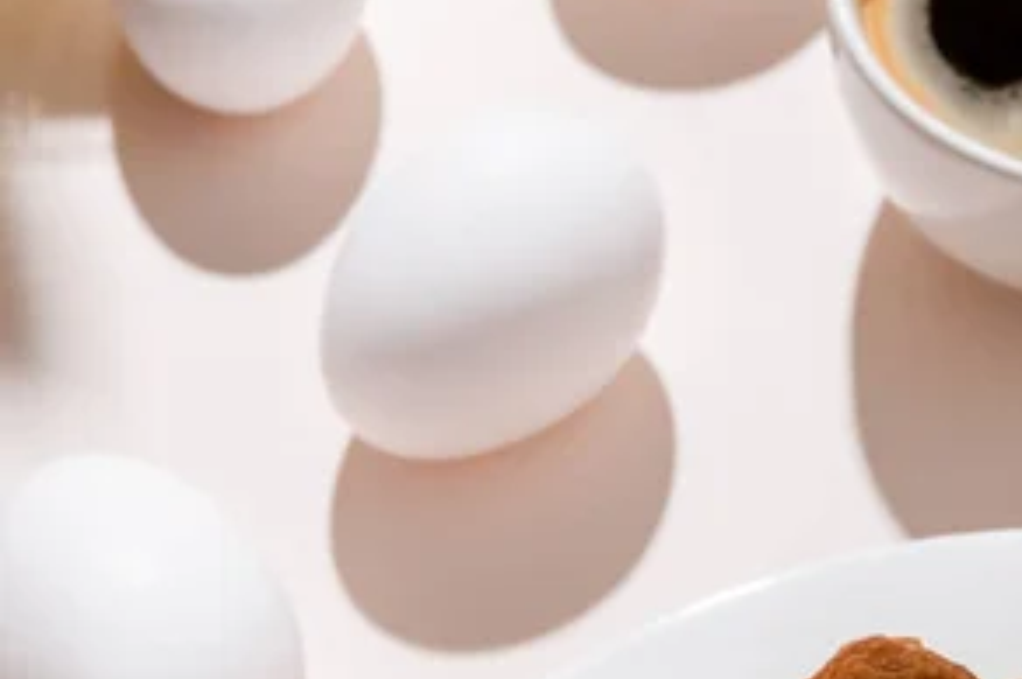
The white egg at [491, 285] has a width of 4.2 cm.
